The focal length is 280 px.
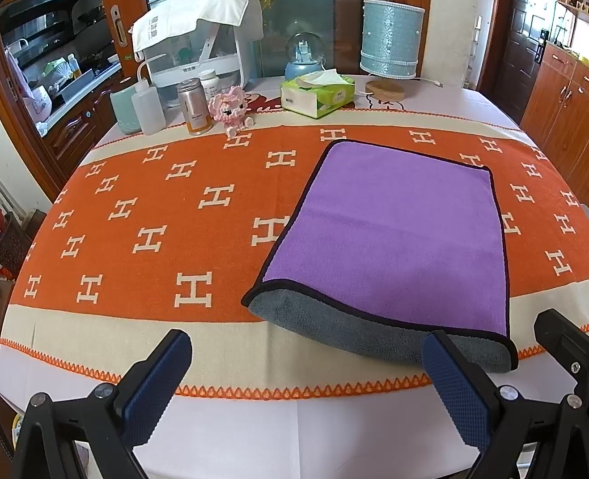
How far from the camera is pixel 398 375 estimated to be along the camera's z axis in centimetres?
22.2

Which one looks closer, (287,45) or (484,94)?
(287,45)

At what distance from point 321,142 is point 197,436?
1.486 feet

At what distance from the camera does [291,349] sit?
247 mm

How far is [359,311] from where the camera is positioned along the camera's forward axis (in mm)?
257

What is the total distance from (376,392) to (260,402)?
106 mm

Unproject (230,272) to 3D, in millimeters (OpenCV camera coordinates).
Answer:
(-73, 37, 304)

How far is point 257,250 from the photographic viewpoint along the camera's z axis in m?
0.32

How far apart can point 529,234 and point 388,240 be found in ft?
0.82

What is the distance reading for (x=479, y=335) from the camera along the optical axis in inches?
8.49

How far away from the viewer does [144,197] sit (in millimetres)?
400

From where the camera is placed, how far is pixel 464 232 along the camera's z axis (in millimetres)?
312

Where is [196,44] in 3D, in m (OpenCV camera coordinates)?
(-0.241, -0.478, 0.516)

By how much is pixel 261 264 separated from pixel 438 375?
24.1 cm

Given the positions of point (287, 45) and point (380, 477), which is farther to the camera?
point (287, 45)

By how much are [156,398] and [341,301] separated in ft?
0.71

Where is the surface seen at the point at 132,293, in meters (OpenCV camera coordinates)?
(-0.201, 0.064, 0.293)

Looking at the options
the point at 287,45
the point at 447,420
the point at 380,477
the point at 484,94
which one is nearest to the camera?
the point at 380,477

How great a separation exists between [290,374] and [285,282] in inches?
3.43

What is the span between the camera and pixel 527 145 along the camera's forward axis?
0.46m

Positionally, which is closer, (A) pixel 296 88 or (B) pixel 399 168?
(B) pixel 399 168

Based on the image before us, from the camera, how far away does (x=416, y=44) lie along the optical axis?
17.51 inches

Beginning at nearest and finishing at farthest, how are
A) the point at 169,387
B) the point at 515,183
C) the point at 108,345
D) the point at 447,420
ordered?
1. the point at 169,387
2. the point at 447,420
3. the point at 108,345
4. the point at 515,183
